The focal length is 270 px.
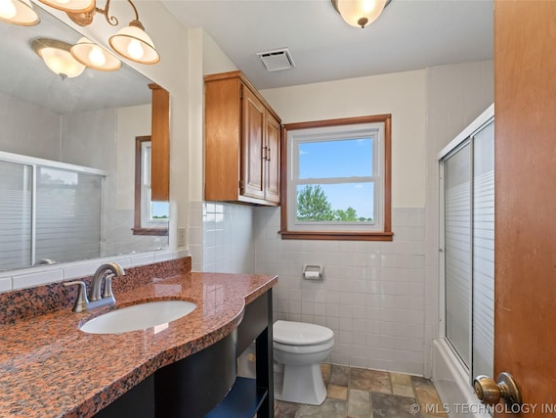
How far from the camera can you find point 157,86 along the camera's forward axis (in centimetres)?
145

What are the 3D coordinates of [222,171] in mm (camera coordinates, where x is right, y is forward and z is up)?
(-332, 1642, 223)

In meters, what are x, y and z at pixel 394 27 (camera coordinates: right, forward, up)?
(0.72, 1.65, 1.11)

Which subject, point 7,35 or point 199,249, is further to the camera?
point 199,249

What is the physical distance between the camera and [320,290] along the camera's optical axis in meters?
2.30

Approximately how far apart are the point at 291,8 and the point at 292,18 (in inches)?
2.9

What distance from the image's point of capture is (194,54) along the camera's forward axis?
1.68 meters

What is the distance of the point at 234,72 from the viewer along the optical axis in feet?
5.28

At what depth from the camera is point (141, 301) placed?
108 cm

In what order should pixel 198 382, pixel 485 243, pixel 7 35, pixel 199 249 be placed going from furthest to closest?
pixel 199 249, pixel 485 243, pixel 7 35, pixel 198 382

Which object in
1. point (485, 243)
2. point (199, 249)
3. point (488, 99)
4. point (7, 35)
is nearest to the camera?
point (7, 35)

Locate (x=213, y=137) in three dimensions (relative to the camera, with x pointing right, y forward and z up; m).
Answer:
(-0.39, 1.67, 0.44)

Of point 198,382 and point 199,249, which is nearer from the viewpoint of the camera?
point 198,382

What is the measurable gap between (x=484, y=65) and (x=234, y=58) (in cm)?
185

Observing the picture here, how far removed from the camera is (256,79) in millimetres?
2298

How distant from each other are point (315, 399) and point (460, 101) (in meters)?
2.37

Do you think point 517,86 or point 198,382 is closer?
point 517,86

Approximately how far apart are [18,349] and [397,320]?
221 centimetres

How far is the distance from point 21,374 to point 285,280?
6.39ft

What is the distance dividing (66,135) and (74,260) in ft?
1.55

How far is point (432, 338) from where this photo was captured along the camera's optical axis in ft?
6.68

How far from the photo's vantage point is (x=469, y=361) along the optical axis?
150 cm

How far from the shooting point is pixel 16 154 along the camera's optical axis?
89 centimetres
